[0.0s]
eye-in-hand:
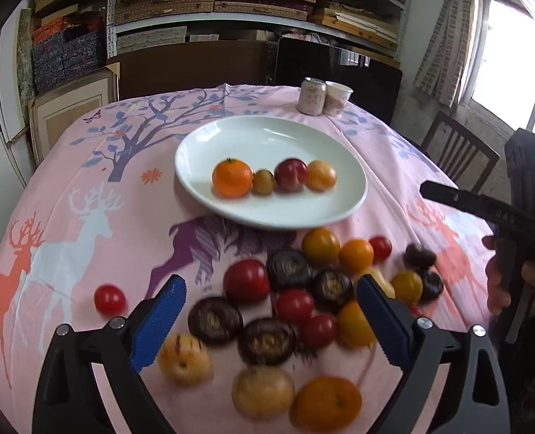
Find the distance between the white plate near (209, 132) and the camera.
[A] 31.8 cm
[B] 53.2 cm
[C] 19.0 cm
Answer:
[A]
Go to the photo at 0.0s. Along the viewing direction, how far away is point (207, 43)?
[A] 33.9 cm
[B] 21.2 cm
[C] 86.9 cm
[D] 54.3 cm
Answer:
[C]
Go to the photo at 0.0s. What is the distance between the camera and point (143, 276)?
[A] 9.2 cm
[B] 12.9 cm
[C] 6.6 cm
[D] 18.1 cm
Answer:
[D]
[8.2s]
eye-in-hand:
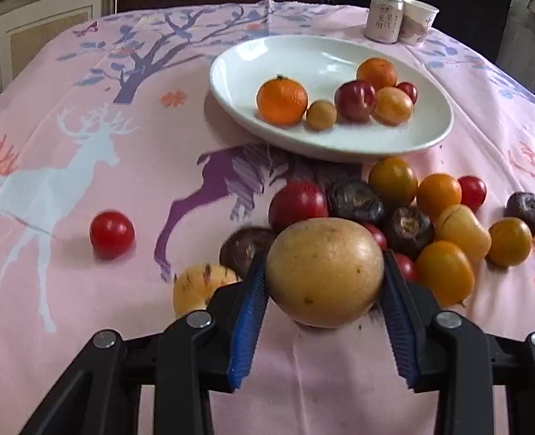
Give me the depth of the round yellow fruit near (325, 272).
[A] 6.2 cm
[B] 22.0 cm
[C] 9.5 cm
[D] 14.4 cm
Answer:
[C]
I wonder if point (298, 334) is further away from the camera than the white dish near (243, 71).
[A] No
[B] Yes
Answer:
[A]
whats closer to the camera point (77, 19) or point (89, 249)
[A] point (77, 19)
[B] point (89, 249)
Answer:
[B]
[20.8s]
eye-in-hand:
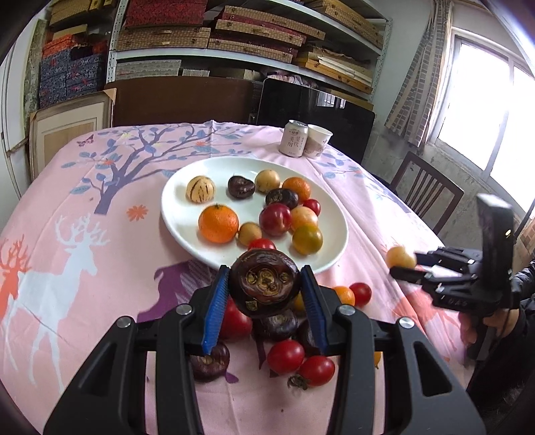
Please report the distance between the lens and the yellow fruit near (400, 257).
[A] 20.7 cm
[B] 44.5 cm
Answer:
[A]
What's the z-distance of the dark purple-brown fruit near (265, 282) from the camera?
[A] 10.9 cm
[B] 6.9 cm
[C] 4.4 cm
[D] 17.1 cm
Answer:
[A]
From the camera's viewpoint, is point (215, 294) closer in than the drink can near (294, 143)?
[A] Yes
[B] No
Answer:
[A]
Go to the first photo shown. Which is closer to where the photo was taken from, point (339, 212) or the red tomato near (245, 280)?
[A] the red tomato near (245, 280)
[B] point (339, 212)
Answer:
[A]
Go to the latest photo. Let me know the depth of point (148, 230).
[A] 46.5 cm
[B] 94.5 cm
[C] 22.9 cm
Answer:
[C]
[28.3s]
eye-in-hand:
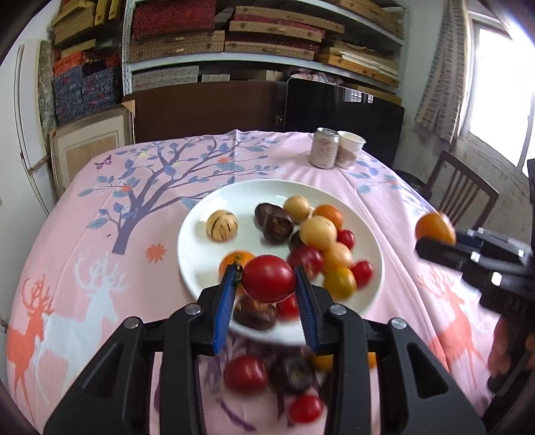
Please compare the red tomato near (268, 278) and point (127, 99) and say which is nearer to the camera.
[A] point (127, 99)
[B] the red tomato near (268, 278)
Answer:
[B]
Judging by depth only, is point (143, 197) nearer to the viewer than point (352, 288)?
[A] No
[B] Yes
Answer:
[A]
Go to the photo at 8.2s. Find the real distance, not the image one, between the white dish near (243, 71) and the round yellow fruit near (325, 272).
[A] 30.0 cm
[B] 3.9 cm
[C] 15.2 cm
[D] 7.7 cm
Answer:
[A]
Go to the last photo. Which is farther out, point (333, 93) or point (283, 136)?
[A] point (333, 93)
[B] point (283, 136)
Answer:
[A]
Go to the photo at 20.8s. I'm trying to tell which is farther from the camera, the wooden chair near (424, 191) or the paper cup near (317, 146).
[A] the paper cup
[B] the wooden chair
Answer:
[B]
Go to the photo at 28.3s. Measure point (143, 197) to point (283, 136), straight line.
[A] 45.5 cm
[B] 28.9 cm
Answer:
[A]
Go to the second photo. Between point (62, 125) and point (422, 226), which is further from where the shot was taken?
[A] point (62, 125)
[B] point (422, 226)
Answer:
[A]
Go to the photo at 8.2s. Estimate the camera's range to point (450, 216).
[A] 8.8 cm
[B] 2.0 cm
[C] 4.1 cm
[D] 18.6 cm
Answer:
[D]
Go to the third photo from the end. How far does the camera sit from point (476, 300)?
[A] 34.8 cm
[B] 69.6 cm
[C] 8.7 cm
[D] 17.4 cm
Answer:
[D]
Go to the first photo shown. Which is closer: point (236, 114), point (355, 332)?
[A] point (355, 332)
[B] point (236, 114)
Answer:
[A]
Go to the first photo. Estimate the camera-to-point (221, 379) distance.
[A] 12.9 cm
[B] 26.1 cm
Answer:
[A]
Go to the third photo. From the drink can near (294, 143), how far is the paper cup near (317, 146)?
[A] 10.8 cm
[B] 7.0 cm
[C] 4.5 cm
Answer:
[B]
